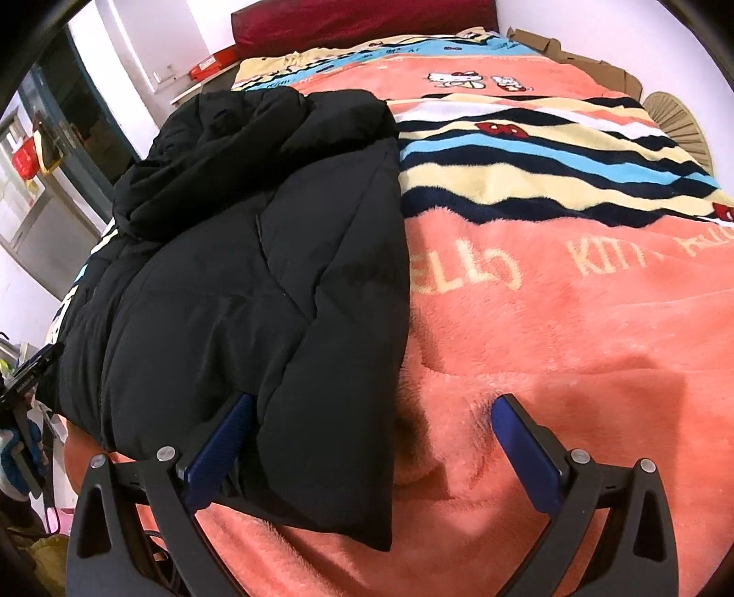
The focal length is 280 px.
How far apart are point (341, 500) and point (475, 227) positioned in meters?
0.16

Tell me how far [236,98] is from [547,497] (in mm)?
384

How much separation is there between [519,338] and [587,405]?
1.94 inches

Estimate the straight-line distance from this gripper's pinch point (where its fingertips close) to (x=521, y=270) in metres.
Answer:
0.10

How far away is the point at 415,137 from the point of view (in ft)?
1.03

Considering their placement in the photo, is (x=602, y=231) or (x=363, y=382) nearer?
(x=363, y=382)

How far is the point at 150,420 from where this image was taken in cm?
10.1

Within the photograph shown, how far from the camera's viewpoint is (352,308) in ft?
0.38

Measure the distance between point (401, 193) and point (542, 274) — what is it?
11.4 cm

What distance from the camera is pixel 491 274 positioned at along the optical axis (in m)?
0.13

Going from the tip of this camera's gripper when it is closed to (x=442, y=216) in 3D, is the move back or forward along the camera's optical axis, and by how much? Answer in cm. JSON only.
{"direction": "forward", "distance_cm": 3.4}

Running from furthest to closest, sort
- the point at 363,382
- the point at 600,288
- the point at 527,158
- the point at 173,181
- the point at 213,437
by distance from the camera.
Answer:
the point at 527,158 → the point at 173,181 → the point at 600,288 → the point at 363,382 → the point at 213,437

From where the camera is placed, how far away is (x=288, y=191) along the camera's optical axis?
0.21m

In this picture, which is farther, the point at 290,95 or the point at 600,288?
the point at 290,95

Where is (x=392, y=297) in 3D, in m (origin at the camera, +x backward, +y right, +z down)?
(-0.126, 0.009, -0.007)

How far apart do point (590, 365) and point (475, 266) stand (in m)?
0.08

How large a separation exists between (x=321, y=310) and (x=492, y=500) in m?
0.11

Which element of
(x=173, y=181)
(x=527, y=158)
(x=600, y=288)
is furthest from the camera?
(x=527, y=158)

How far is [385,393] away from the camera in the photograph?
0.10 metres

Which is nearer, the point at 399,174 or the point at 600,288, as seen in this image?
the point at 600,288

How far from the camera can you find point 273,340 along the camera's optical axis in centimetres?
11.3

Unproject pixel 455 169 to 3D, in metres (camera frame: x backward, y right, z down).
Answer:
(-0.204, 0.069, -0.118)

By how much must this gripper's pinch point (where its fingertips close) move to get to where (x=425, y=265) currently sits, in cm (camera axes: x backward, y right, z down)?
(-1.5, 2.7, -6.2)

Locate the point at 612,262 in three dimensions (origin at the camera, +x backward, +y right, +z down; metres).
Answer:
(-0.132, 0.156, -0.033)

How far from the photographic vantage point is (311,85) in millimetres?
641

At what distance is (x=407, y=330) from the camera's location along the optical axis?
0.398 feet

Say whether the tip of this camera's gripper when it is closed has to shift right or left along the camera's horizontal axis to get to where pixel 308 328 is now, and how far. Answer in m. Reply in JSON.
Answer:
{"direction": "left", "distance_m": 0.027}
